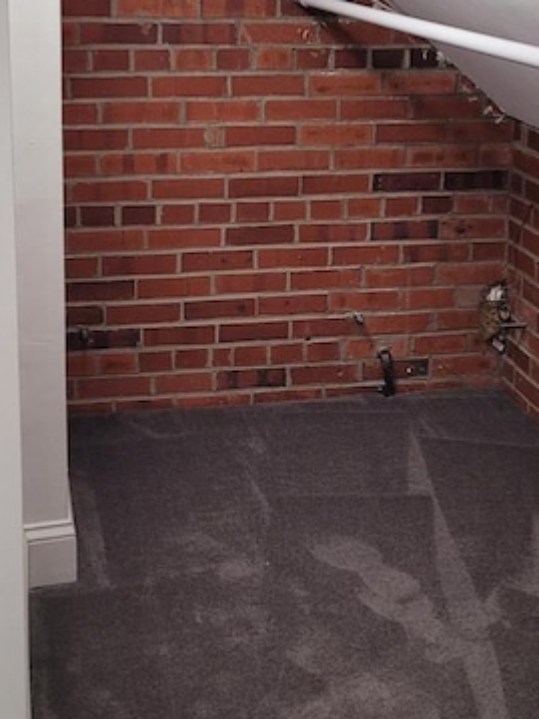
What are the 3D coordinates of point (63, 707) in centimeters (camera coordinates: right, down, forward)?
(-38, 63, 242)

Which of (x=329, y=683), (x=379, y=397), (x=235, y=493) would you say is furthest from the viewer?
(x=379, y=397)

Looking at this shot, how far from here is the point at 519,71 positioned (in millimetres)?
2834

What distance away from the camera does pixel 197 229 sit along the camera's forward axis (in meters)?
3.59

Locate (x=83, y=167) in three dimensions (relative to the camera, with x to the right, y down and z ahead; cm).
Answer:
(-52, -54, 346)

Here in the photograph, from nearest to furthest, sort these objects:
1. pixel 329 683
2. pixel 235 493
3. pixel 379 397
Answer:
pixel 329 683 → pixel 235 493 → pixel 379 397

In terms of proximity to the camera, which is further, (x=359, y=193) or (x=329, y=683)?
(x=359, y=193)

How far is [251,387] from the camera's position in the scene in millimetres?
3774

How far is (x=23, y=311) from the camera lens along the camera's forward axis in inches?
105

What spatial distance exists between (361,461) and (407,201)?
0.81 metres

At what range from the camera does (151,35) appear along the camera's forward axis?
11.1 feet

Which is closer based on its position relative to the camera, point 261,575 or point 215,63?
point 261,575

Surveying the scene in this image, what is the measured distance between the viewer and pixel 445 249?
3.77m

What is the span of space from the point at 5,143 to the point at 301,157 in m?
1.96

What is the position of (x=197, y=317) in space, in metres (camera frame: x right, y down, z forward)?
(-0.21, -0.13, 3.68)

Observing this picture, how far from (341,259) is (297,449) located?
605 millimetres

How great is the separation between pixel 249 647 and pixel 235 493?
2.22 feet

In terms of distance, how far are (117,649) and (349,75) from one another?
1.76m

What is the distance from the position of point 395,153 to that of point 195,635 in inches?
63.7

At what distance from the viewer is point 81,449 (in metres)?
3.47

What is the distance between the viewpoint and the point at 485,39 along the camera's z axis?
2054mm

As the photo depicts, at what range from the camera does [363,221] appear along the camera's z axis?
3684mm

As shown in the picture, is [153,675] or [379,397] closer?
[153,675]
